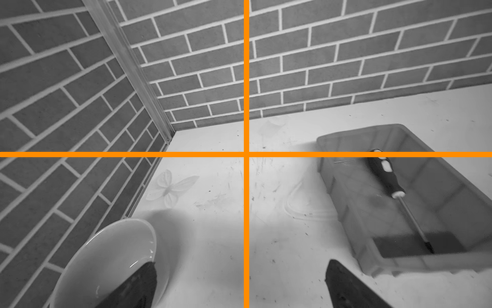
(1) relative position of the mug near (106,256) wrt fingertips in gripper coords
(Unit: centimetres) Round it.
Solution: 20 to the left, then 14 down, then 10 forward
